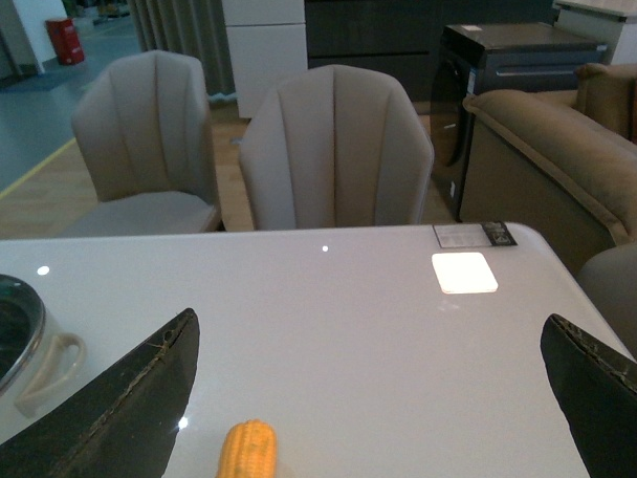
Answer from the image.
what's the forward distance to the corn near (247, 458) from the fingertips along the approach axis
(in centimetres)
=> 13.4 centimetres
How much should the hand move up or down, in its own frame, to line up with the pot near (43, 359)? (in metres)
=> down: 0.213 metres
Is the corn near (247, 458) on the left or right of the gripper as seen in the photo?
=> left
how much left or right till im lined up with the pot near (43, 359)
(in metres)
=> left: 0.270 metres
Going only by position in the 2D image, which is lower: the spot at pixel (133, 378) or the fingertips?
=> the spot at pixel (133, 378)
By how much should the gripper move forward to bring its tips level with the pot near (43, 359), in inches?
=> 7.4 inches
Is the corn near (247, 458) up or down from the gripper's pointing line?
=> down
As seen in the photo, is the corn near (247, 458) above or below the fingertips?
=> below
